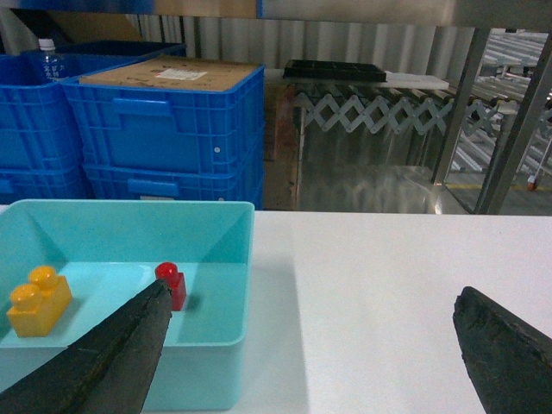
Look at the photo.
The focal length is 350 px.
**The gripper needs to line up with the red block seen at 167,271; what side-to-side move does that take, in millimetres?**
144 mm left

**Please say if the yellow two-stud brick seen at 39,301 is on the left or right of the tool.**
left

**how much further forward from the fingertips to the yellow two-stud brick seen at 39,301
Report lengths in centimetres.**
around 20.0 cm

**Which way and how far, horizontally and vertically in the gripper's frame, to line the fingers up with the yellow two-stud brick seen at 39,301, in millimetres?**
273 mm left, then 197 mm down

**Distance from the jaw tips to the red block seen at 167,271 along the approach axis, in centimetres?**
around 24.3 cm

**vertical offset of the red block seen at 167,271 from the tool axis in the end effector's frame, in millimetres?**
189 mm down

